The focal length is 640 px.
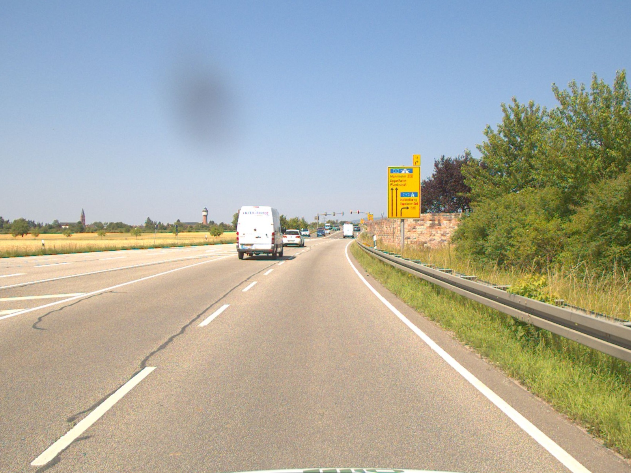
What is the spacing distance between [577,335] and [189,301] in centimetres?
909

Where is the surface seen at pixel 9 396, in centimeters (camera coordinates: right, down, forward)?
(-278, 139, 581)

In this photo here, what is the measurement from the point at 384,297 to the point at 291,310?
136 inches

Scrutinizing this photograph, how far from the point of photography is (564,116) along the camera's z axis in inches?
830

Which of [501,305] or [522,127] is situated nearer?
[501,305]

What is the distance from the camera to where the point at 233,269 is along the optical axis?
24.4 metres

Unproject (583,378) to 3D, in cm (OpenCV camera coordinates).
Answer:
(258, 130, 614)

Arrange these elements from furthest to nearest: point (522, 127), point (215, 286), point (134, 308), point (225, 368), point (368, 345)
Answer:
1. point (522, 127)
2. point (215, 286)
3. point (134, 308)
4. point (368, 345)
5. point (225, 368)

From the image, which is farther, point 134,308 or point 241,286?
point 241,286

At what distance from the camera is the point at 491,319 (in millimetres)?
9500

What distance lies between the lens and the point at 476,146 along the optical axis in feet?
97.1

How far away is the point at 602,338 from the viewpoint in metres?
5.93

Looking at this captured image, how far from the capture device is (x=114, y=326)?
394 inches

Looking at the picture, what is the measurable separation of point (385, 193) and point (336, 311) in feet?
82.8

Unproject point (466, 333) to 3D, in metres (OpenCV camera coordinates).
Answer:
(2.25, 1.38, 9.50)

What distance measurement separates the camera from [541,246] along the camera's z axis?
20.3m

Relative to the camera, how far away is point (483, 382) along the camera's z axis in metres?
6.54

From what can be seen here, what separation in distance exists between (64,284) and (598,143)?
16.9 metres

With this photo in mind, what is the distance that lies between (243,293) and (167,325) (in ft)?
18.2

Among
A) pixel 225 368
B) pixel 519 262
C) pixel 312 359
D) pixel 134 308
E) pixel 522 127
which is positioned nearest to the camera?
pixel 225 368

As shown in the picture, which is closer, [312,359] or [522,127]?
[312,359]

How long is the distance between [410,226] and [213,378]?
3505 cm

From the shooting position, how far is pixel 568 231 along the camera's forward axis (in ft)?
62.9
